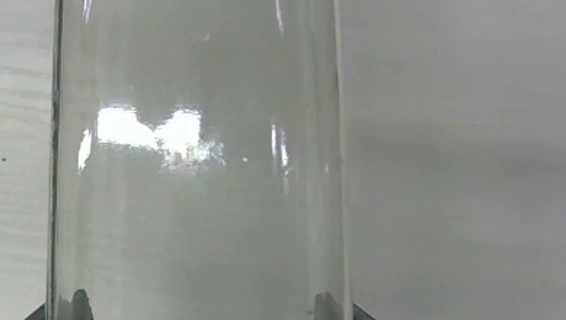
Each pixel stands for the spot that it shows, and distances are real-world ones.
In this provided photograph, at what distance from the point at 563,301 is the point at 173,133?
0.520 feet

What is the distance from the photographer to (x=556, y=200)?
0.782 feet

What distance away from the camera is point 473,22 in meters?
0.25

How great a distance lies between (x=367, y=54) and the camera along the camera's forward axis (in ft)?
0.80

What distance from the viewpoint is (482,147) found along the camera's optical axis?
24.0 centimetres

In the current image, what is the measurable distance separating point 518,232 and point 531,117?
43mm

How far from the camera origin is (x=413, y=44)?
0.25 m

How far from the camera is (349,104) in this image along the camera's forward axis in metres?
0.24

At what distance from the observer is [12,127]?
0.23 m

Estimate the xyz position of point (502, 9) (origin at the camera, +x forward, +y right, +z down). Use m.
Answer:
(0.253, 0.080, -0.055)

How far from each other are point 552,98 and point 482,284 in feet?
0.24

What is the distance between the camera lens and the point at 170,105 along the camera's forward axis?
0.15 m

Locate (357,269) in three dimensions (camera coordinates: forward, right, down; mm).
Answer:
(225, 26, 39)

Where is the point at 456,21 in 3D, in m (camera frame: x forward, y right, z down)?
(0.250, 0.063, -0.051)

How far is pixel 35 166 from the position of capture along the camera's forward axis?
223 mm
